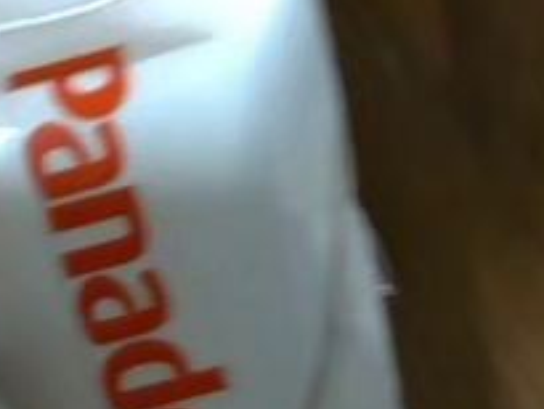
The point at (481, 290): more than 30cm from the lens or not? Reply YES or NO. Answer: NO
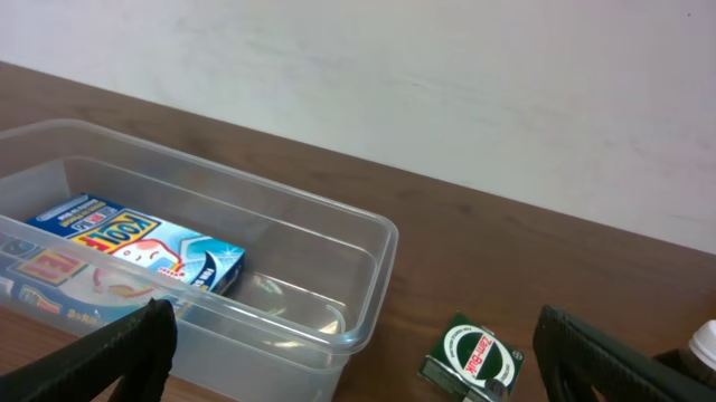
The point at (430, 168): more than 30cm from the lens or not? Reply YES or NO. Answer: YES
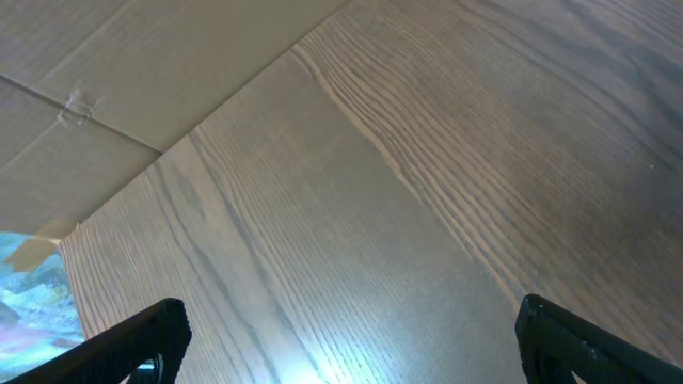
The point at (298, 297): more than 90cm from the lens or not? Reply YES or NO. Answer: NO
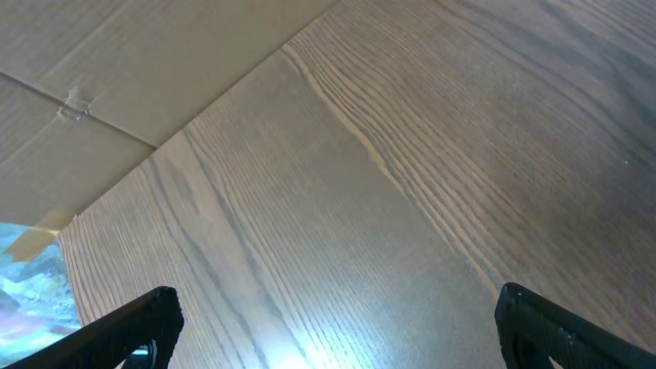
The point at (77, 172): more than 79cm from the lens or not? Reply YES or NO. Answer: NO
